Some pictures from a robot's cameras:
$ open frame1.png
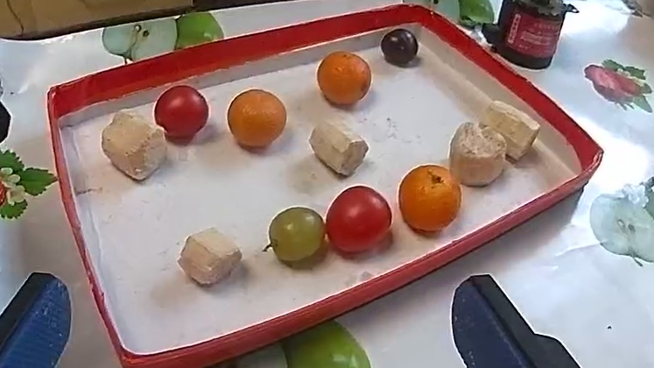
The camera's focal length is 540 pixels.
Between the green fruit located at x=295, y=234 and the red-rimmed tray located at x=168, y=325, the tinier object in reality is the green fruit.
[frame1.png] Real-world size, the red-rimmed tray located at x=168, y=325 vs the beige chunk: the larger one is the red-rimmed tray.
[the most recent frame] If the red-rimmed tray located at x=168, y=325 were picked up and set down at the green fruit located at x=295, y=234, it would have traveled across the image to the right.
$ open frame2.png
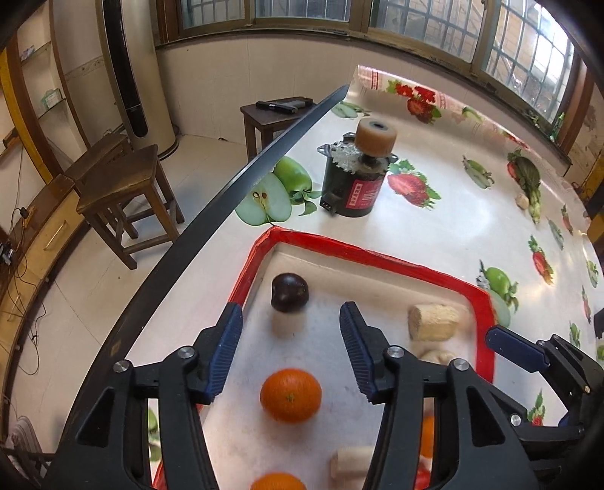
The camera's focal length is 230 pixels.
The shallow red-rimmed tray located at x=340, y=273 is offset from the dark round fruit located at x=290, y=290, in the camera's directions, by 0.040 m right, 0.008 m up and 0.030 m forward.
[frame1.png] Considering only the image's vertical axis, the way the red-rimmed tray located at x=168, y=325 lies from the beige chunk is down.
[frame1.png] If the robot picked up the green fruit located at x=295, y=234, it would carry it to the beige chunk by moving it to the left in the frame.
